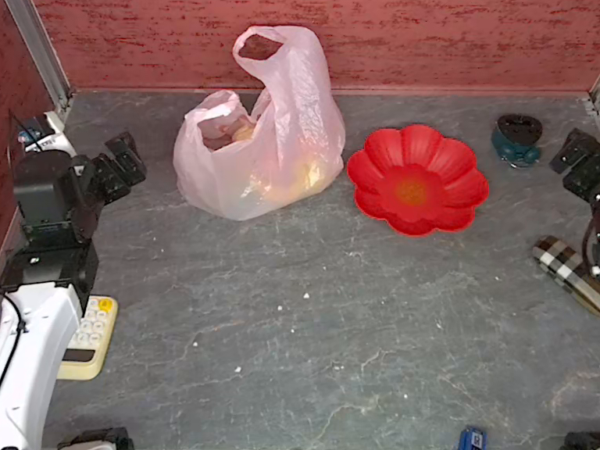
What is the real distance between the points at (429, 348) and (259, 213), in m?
0.365
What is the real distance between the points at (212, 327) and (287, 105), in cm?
38.4
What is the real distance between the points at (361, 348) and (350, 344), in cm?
1.8
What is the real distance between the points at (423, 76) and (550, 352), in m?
0.603
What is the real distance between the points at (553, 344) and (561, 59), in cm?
60.7
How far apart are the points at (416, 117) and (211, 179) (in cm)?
51.5
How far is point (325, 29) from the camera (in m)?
1.128
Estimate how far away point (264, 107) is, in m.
0.946
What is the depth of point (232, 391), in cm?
84.6
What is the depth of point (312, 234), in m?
1.018
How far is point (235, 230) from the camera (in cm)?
102.0
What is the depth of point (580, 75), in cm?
124.4
